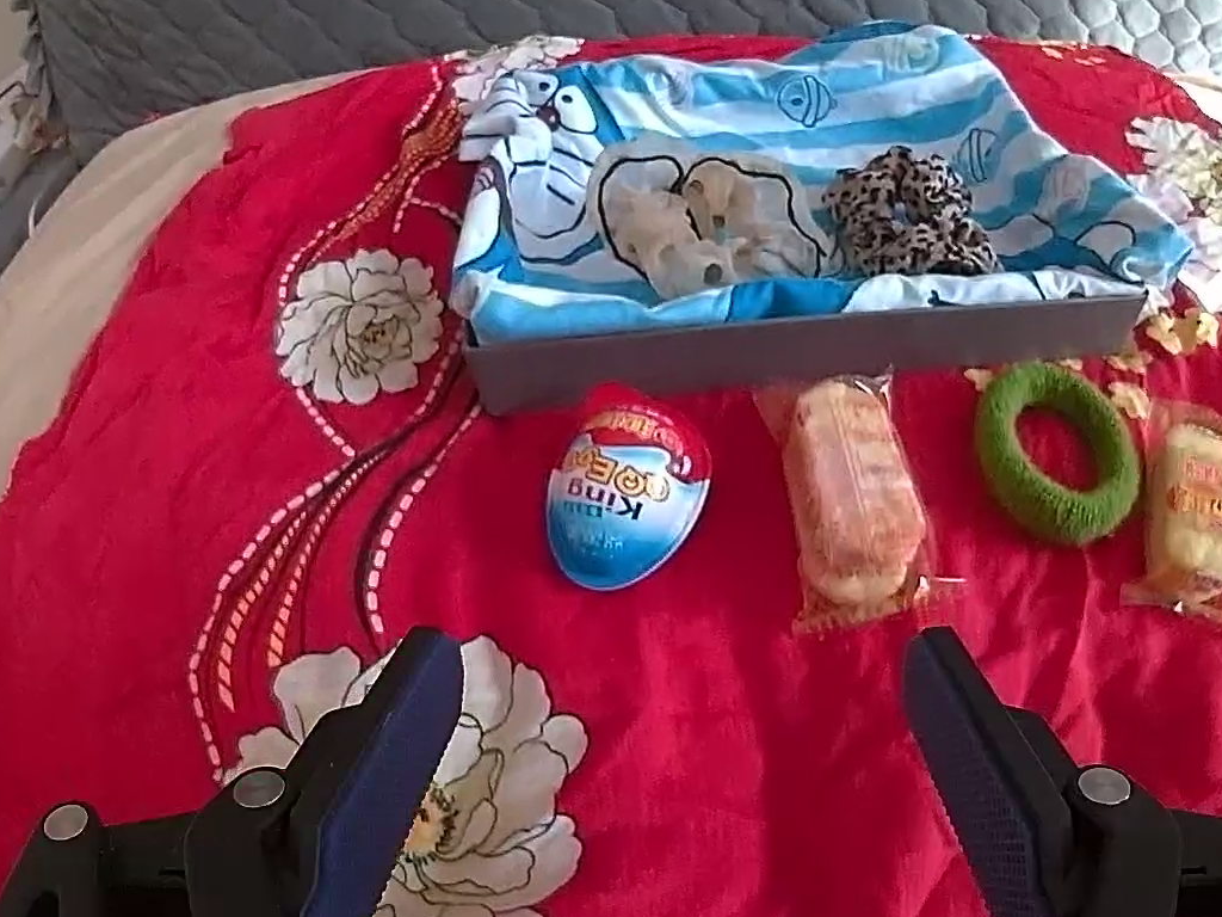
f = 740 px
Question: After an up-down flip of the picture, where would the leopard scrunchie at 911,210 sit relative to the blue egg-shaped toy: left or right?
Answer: Right

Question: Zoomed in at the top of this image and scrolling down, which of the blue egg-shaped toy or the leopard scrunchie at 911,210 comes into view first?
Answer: The leopard scrunchie

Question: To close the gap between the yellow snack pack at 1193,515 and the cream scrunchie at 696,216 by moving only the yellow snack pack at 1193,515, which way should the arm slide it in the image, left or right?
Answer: Left

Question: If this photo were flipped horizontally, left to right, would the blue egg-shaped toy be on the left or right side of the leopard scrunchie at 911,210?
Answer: Right

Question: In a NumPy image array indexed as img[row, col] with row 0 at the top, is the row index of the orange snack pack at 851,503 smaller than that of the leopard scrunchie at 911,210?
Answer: No

